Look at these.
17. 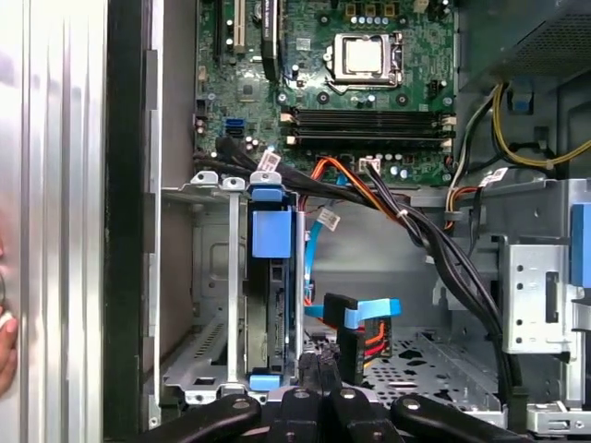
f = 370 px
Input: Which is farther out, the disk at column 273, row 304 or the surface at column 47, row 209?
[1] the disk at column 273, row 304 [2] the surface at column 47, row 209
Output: 2
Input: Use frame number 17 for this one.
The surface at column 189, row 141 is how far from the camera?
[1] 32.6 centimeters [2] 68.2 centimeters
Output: 1
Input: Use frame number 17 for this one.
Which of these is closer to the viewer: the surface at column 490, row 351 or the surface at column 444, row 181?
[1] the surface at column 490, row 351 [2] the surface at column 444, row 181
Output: 1
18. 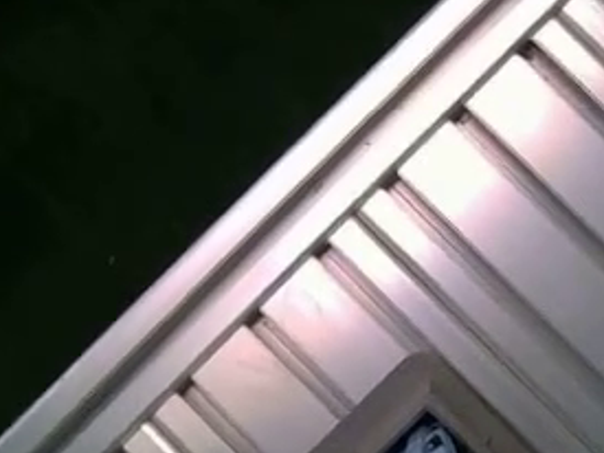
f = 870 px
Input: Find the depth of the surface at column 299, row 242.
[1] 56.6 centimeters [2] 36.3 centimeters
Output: 2
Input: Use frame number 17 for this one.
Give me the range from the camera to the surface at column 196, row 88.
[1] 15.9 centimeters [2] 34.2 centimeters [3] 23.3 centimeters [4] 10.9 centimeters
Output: 2
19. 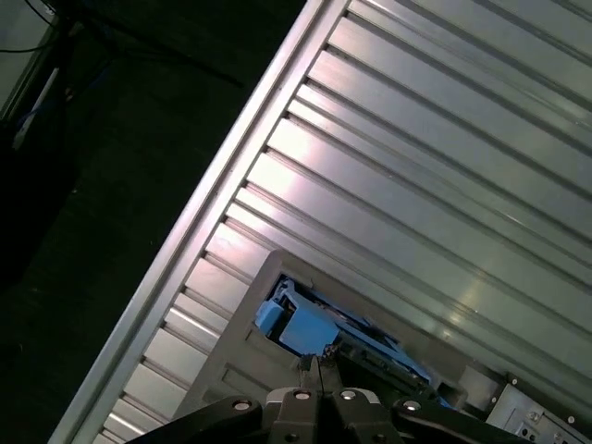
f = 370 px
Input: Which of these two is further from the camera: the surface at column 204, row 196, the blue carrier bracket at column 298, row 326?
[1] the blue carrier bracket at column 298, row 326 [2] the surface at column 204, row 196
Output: 2
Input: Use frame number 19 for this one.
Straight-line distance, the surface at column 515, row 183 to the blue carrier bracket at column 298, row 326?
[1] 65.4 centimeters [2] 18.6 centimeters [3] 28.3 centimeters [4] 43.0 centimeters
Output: 3
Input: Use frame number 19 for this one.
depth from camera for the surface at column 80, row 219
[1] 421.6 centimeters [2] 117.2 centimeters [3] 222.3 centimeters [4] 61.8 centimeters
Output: 2
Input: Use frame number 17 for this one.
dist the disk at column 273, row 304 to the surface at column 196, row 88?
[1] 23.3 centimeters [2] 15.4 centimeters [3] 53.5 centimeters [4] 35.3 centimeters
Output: 1
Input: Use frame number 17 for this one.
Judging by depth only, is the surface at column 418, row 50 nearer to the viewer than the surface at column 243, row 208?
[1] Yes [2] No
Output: 2
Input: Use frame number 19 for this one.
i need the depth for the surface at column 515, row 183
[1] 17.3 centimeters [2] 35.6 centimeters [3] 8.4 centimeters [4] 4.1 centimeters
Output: 2
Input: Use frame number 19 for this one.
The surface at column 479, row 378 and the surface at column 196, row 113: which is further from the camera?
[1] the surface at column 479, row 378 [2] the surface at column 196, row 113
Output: 2
